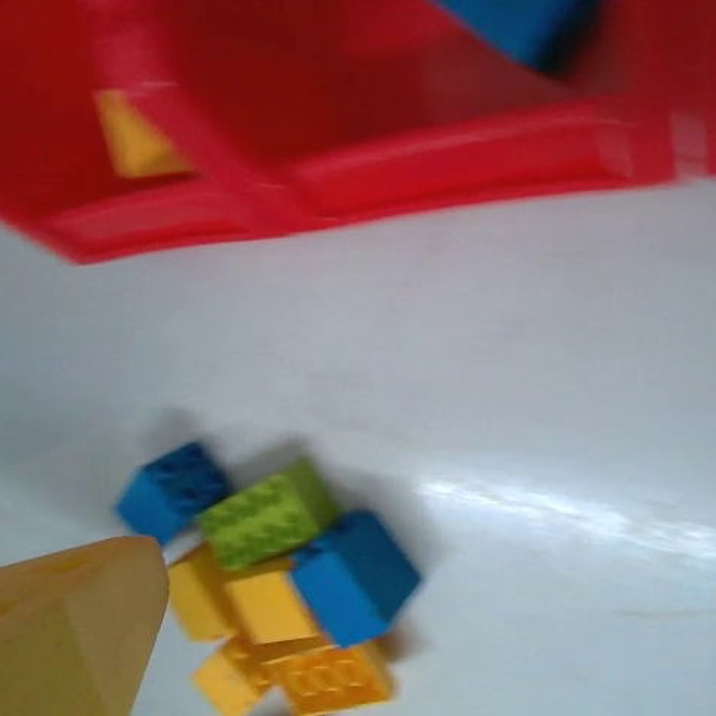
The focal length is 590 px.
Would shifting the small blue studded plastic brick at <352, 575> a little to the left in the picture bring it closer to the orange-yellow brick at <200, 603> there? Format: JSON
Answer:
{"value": "yes"}
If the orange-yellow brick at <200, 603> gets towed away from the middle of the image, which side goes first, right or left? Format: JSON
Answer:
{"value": "left"}
